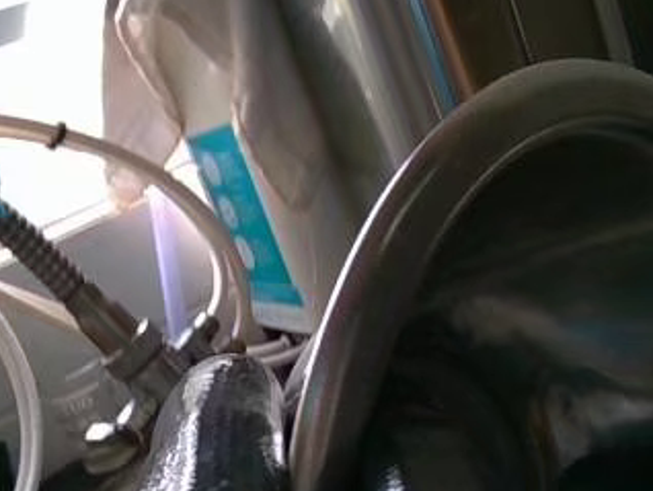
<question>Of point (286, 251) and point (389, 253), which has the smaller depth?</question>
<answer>point (389, 253)</answer>
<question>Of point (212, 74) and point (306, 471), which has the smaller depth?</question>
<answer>point (306, 471)</answer>
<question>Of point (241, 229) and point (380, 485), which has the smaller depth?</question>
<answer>point (380, 485)</answer>
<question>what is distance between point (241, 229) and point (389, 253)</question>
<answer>38.9 centimetres</answer>
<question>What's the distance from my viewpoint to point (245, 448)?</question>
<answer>6.3 centimetres</answer>
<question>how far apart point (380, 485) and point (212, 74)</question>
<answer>37.3 centimetres</answer>
